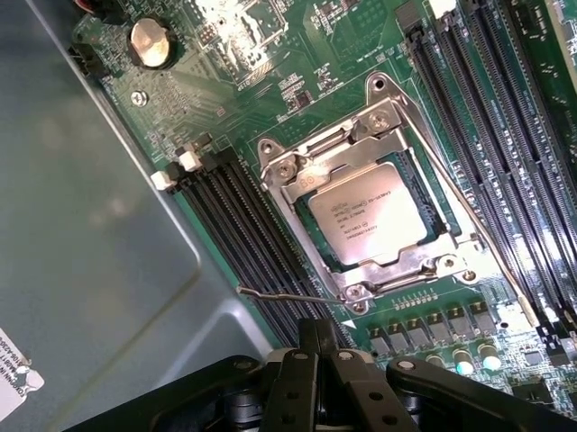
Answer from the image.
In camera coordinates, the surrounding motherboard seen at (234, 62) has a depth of 0.155 metres.
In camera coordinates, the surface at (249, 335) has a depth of 0.212 metres.
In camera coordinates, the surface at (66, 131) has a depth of 0.156 metres.
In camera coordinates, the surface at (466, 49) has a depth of 0.123 metres.
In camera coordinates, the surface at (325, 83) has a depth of 0.147 metres.
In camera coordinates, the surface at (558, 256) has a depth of 0.145 metres.
